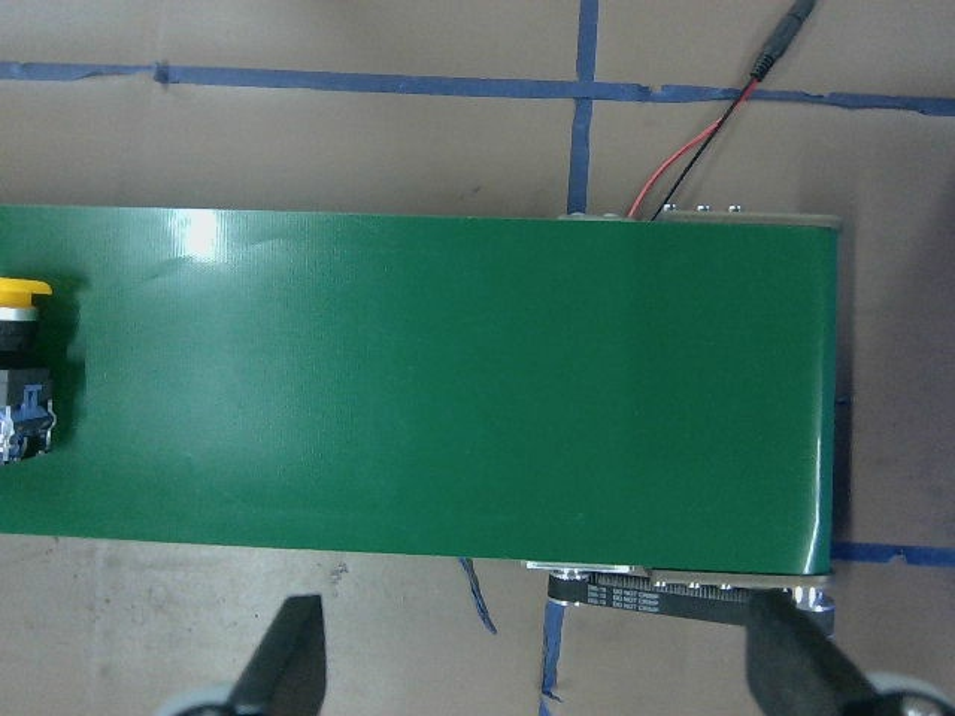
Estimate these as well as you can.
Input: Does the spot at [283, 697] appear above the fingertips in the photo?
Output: no
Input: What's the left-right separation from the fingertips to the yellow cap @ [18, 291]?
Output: left 21.6 cm
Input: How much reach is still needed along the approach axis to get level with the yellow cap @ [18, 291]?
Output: around 15.2 cm
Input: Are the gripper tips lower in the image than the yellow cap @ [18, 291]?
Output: yes
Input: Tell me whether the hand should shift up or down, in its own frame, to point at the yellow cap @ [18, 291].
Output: up
